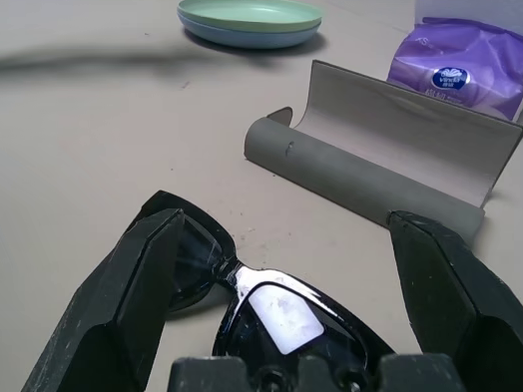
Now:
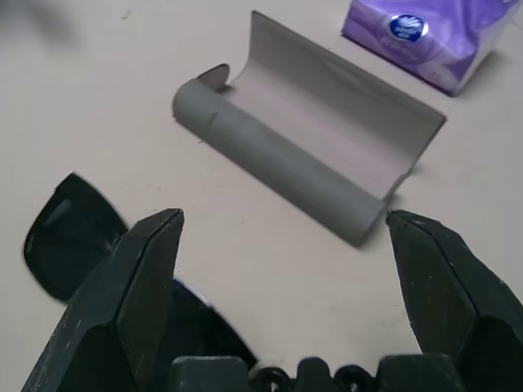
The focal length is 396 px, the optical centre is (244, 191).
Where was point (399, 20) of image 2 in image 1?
[441, 72]
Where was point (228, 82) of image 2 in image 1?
[291, 126]
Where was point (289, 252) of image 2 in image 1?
[392, 267]
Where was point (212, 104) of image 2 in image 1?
[286, 135]
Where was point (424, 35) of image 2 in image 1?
[468, 82]
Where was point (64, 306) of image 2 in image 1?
hidden
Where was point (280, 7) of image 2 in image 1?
hidden
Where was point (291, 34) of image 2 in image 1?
[353, 75]
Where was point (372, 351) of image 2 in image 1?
hidden
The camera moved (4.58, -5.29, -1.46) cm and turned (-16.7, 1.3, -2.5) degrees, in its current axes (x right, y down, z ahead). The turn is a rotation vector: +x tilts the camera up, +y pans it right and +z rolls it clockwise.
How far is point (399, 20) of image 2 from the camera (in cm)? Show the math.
In image 1: (441, 72)
Lens distortion: small
Without the rotation = (441, 72) rotated by (16.7, -1.3, 2.5) degrees = (465, -57)
Shift in y = -57 − 20 = -77 px
Pixels from centre = -57 − 191 = -248 px
Depth = (focal length × move down − pixels from centre × move ahead) / shift = (396 × (-5.29) − (-248) × (-1.46)) / (-77) = (-2094.84 − 362.08) / (-77) = -2456.92 / (-77) = 31.9 cm
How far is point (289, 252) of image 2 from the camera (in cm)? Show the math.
In image 1: (392, 267)
Lens distortion: small
Without the rotation = (392, 267) rotated by (16.7, -1.3, 2.5) degrees = (379, 156)
Shift in y = 156 − 252 = -96 px
Pixels from centre = 156 − 191 = -35 px
Depth = (focal length × move down − pixels from centre × move ahead) / shift = (396 × (-5.29) − (-35) × (-1.46)) / (-96) = (-2094.84 − 51.1) / (-96) = -2145.94 / (-96) = 22.4 cm
